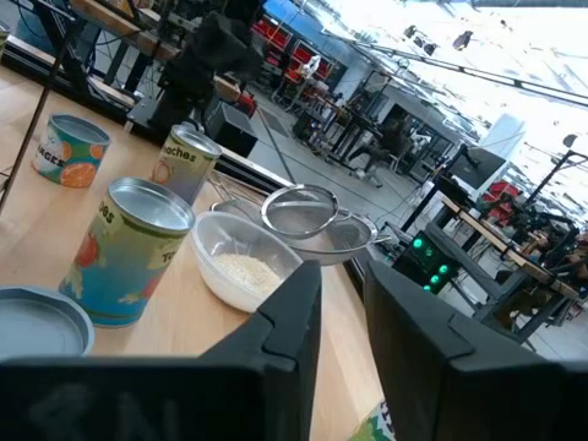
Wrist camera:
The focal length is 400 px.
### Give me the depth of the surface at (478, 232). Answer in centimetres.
About 319.7 centimetres

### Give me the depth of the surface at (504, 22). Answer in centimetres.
About 443.7 centimetres

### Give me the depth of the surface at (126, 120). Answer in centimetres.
About 67.4 centimetres

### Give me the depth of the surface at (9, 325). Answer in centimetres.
About 20.1 centimetres

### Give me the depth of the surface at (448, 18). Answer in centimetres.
About 487.6 centimetres

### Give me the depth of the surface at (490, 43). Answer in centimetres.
About 475.2 centimetres

